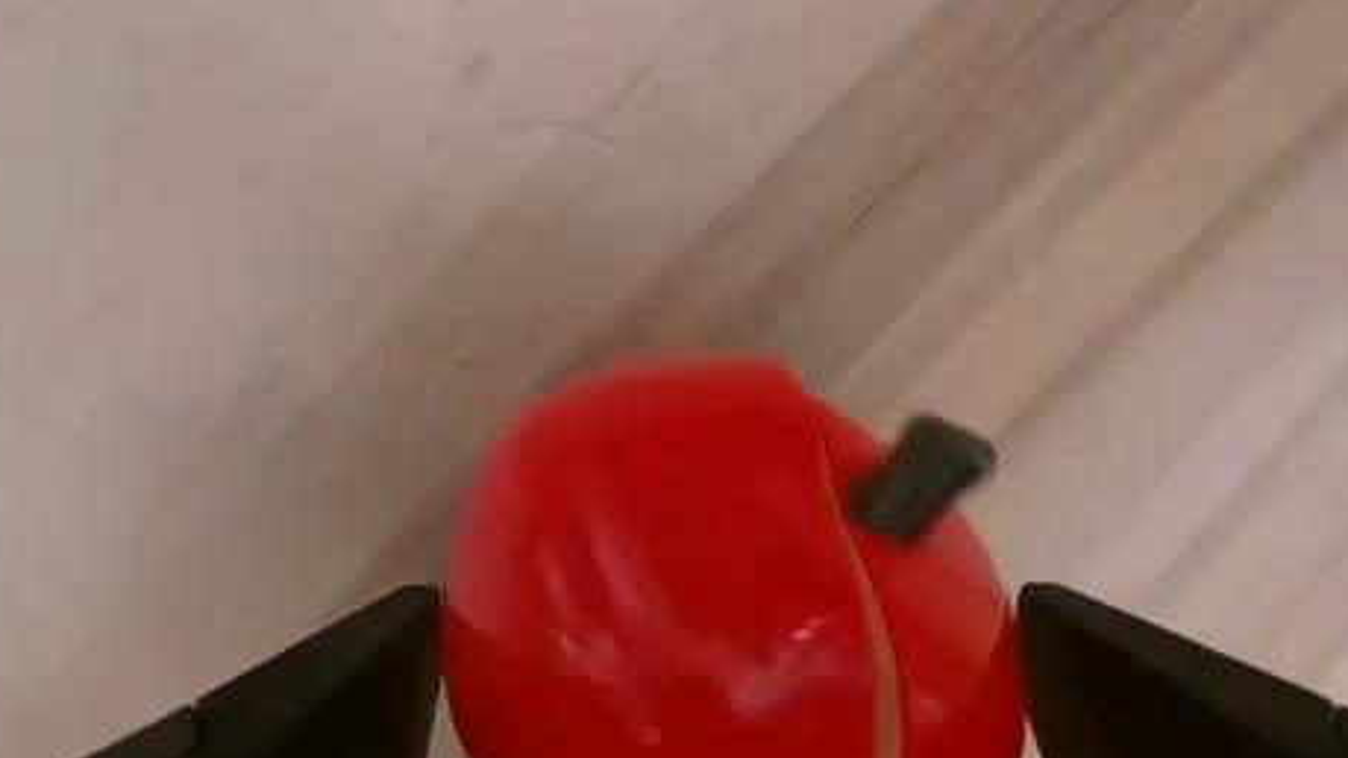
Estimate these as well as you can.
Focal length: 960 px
Input: From this vantage point, how far off is the dark stem at (920, 477)?
Output: 9.1 centimeters.
Input: Along its longest axis, how long is the dark stem at (920, 477)?
Output: 1.3 centimeters.
